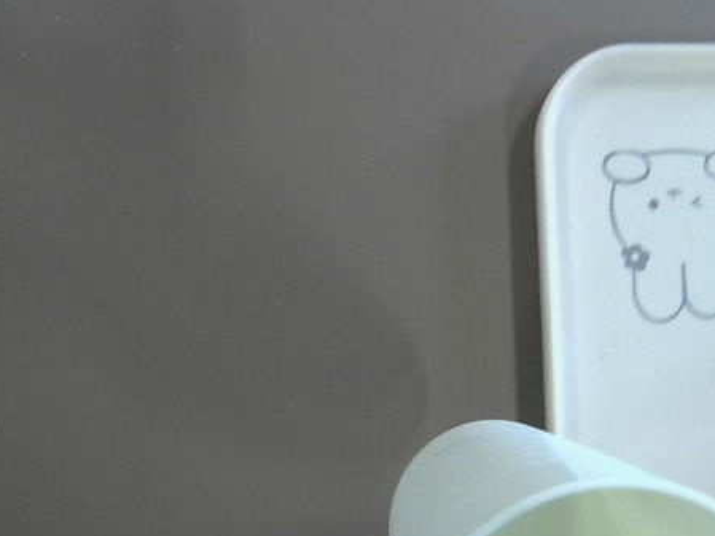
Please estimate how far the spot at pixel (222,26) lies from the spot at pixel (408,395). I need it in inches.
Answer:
around 5.8 in
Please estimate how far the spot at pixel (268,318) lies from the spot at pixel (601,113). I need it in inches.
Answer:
around 5.7 in
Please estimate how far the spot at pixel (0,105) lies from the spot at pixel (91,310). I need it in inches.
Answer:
around 3.0 in
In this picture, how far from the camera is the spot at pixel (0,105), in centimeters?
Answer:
around 24.8 cm
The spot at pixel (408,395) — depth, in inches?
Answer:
around 10.5 in
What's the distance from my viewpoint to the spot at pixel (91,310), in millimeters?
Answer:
around 252 mm
